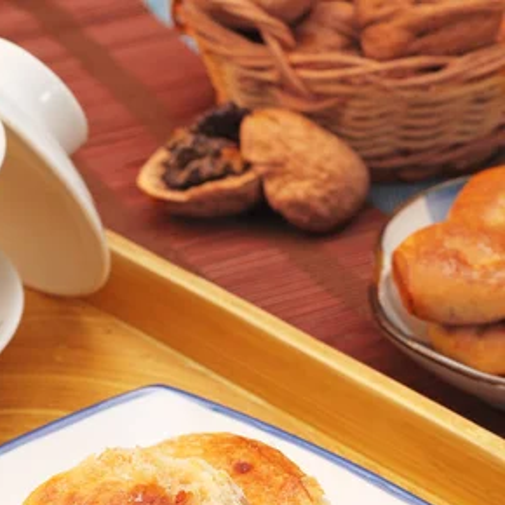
How far does the camera sit from the white cup lid located at (30, 166)?
Answer:
23 inches
How far does the camera sit from the walnut located at (303, 169)?
Answer:
27 inches
How far does the camera sit from the point at (488, 458)?
Answer:
22 inches
How far does the camera sit from the cracked walnut shell located at (202, 169)?
Answer:
27 inches
How far does the camera sit from the point at (429, 246)?
Answer:
24 inches
